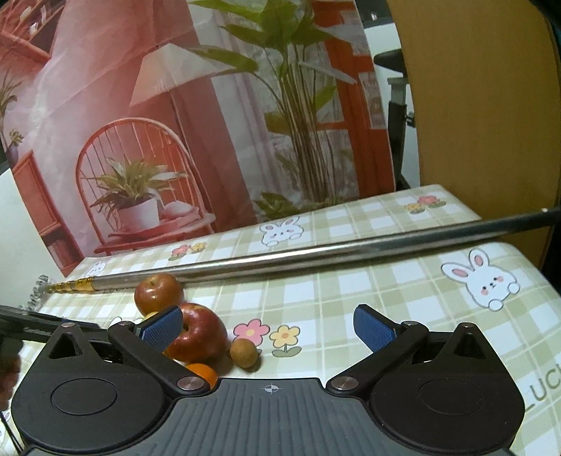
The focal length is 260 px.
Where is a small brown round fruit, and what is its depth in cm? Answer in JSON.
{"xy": [243, 352], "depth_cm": 22.9}
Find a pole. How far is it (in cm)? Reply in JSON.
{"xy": [315, 254], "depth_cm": 32.0}
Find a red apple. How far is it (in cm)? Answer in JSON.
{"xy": [201, 335], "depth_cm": 22.5}
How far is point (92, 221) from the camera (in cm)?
72.2
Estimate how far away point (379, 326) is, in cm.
10.4
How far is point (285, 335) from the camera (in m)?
0.258
